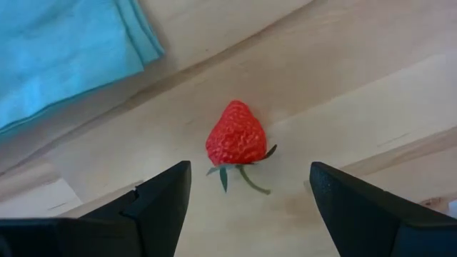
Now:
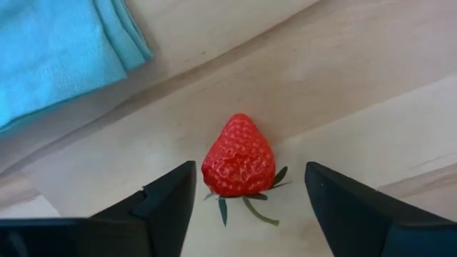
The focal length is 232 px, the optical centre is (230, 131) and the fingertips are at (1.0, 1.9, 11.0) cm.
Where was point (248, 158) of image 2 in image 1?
[244, 133]
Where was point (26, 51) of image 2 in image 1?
[61, 49]
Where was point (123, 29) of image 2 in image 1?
[141, 30]
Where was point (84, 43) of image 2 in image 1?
[110, 42]
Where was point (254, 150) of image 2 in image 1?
[249, 127]
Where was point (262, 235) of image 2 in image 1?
[255, 203]
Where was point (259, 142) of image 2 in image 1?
[252, 121]
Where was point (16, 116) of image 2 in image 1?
[49, 104]
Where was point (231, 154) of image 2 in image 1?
[230, 130]
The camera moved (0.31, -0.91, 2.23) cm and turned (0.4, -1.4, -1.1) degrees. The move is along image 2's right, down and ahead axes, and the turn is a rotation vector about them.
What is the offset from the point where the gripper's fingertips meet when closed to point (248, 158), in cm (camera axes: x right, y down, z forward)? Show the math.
Match in image 1: (244, 133)
Lens distortion: small
Corrected for the turn = (244, 133) rotated by (-0.4, 1.4, 1.1) degrees = (250, 135)
Parallax in y = 135 - 158 = -23 px
Pixels from centre = 135 - 131 = 4 px
Depth = (focal length × move down - pixels from centre × move ahead) / parallax = (232 × (-0.91) - 4 × 2.23) / (-23) = (-211.12 - 8.92) / (-23) = -220.04 / (-23) = 9.6 cm
Right of the camera = (x - centre x) × depth / focal length = (248 - 230) × 9.6 / 232 = 0.7 cm
Down from the camera = (y - centre y) × depth / focal length = (158 - 131) × 9.6 / 232 = 1.1 cm
Offset = (right, down, depth) - fingertips = (0.7, 1.1, 9.6) - (1.0, 1.9, 11.0) = (-0.3, -0.8, -1.4) cm
Would the fingertips close on that exact spot? maybe
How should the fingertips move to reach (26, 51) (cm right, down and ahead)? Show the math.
Match in image 1: (61, 49)
Lens distortion: small
Corrected for the turn = (61, 49) rotated by (-0.4, 1.4, 1.1) degrees = (71, 49)
Parallax in x = 71 - 26 = 45 px
Pixels from centre = 71 - 230 = -159 px
Depth = (focal length × move right - pixels from centre × move ahead) / parallax = (232 × 0.31 - (-159) × 2.23) / 45 = (71.92 - (-354.57)) / 45 = 426.49 / 45 = 9.5 cm
Right of the camera = (x - centre x) × depth / focal length = (26 - 230) × 9.5 / 232 = -8.4 cm
Down from the camera = (y - centre y) × depth / focal length = (51 - 131) × 9.5 / 232 = -3.3 cm
Offset = (right, down, depth) - fingertips = (-8.4, -3.3, 9.5) - (1.0, 1.9, 11.0) = (-9.4, -5.2, -1.5) cm
Would the fingertips close on that exact spot? no
